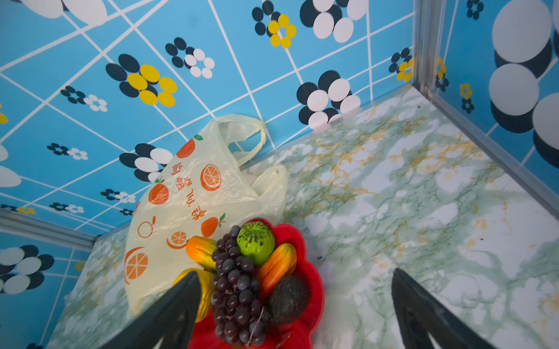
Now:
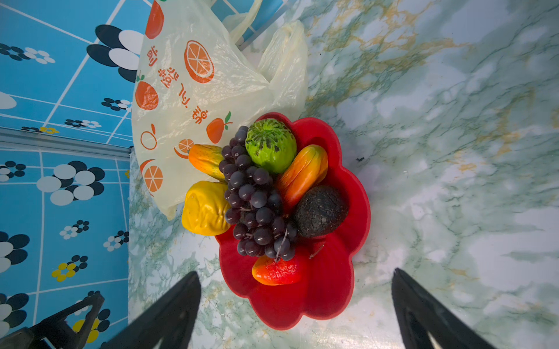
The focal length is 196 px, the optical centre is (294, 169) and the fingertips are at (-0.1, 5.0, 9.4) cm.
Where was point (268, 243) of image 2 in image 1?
[246, 323]
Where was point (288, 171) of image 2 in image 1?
[267, 263]
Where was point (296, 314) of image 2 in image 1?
out of view
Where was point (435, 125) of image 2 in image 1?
[363, 236]
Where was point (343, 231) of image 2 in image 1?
[305, 318]
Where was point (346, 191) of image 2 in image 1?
[308, 280]
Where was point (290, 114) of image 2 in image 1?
[272, 220]
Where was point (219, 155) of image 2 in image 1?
[213, 246]
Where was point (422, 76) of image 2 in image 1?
[354, 206]
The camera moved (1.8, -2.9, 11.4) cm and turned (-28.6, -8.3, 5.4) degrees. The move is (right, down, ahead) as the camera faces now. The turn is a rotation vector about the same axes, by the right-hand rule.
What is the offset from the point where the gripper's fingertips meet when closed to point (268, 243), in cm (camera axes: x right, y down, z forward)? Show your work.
Match in image 1: (246, 323)
Lens distortion: small, but non-square pixels can throw off triangulation
Depth ≈ 22.7 cm
Right of the camera ≈ -3.0 cm
Down from the camera ≈ 8.1 cm
Offset = (right, down, depth) - fingertips = (-3.0, 8.1, 22.7) - (-0.1, 5.0, 9.4) = (-2.9, 3.1, 13.3) cm
If I closed now, would that point be between the fingertips? no
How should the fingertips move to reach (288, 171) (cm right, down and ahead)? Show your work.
Match in image 1: (267, 263)
Lens distortion: small, but non-square pixels can throw off triangulation
Depth ≈ 24.9 cm
Right of the camera = (x - centre x) × depth / focal length = (288 - 294) × 24.9 / 196 = -0.8 cm
Down from the camera = (y - centre y) × depth / focal length = (171 - 169) × 24.9 / 196 = 0.3 cm
Offset = (right, down, depth) - fingertips = (-0.8, 0.3, 24.9) - (-0.1, 5.0, 9.4) = (-0.7, -4.7, 15.5) cm
If I closed now, would that point be between the fingertips? no
